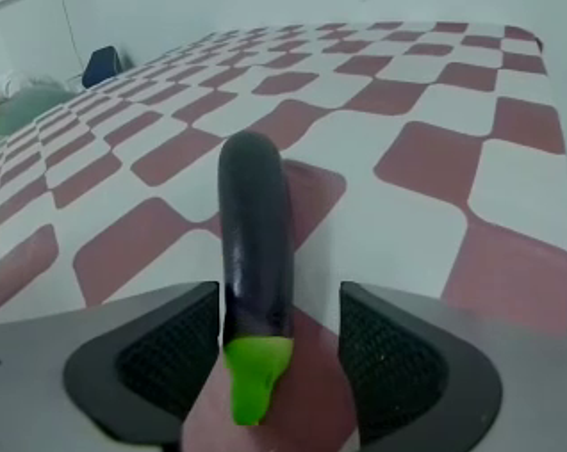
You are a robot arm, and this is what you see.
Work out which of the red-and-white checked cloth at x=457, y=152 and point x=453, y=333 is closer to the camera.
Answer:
point x=453, y=333
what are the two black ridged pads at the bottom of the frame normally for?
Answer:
They're gripper fingers, used to grasp and hold objects.
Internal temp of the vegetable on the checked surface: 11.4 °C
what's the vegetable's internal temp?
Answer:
11.4 °C
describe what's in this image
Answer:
A dark eggplant with a bright green stem end lies on a red-and-white checked surface, between the two black fingers of a gripper.
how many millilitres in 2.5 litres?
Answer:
2500 mL
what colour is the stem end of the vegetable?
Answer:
The stem end is bright green.
